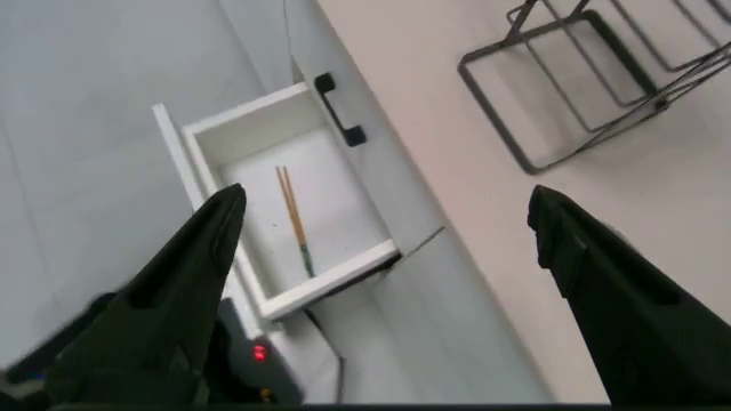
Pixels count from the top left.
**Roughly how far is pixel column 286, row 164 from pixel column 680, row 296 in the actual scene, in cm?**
I'd say 68.5 cm.

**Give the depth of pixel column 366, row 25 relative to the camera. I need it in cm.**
Pixel column 366, row 25 sits about 33.4 cm away.

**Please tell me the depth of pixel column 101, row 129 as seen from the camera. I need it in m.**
Around 1.097 m.

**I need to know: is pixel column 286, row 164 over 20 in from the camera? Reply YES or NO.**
YES

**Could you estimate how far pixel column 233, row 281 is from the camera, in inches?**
Pixel column 233, row 281 sits about 19.6 in away.

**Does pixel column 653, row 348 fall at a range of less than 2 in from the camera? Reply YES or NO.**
NO

